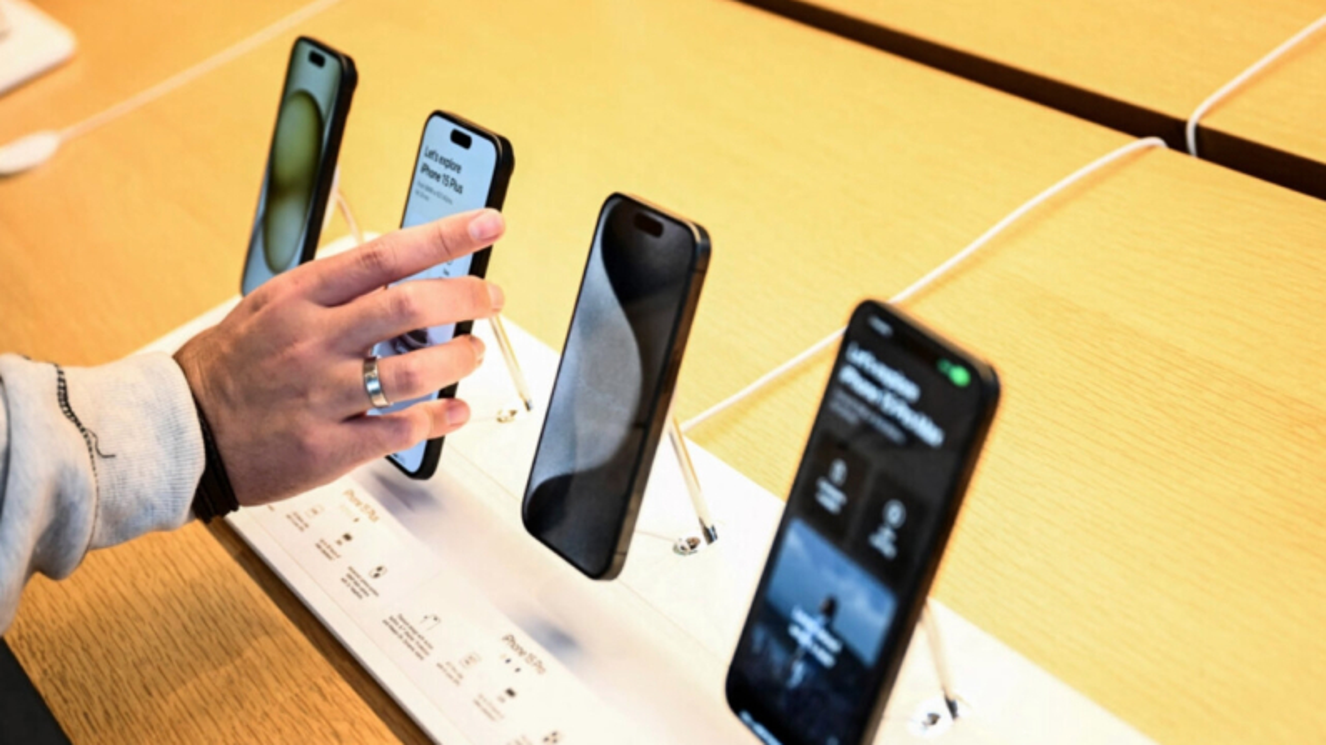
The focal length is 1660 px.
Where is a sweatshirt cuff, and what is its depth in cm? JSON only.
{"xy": [139, 445], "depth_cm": 67.7}
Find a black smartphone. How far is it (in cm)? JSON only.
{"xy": [614, 384], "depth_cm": 65.7}
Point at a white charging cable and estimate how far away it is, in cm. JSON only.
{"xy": [926, 277], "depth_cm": 81.3}
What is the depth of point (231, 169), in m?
1.057
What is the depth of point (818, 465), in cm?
57.6
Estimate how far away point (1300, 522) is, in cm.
66.9
